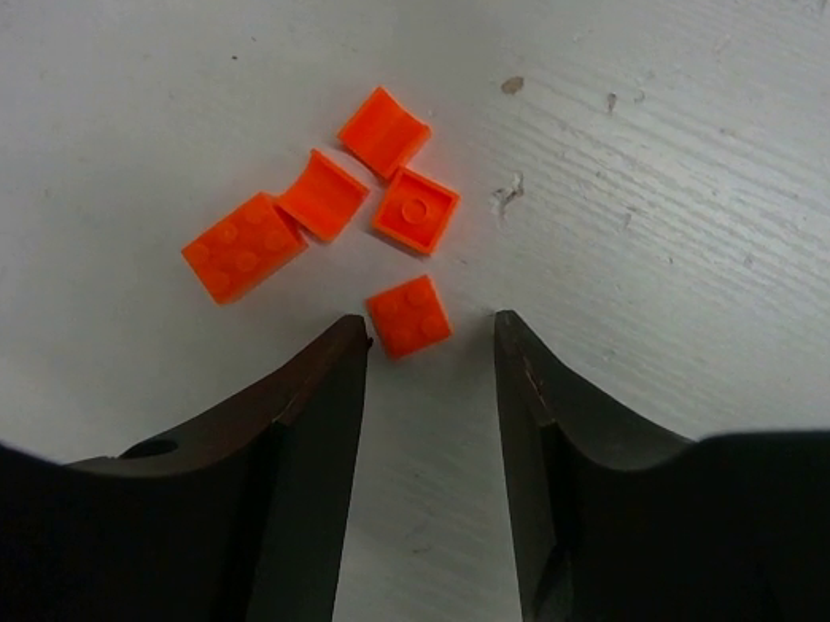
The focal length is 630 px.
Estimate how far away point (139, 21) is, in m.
0.15
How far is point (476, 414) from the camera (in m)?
0.15
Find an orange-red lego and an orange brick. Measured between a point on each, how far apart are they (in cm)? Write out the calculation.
Orange-red lego: at (255, 239), depth ≈ 14.5 cm
Orange brick: at (382, 136), depth ≈ 14.8 cm
Gap in the image plane ≈ 3.8 cm
Depth gap = 14.8 − 14.5 = 0.3 cm
Total distance = √(gap in the image plane² + depth gap²) = √(3.8² + 0.3²) = 3.8 cm
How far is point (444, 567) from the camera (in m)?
0.15
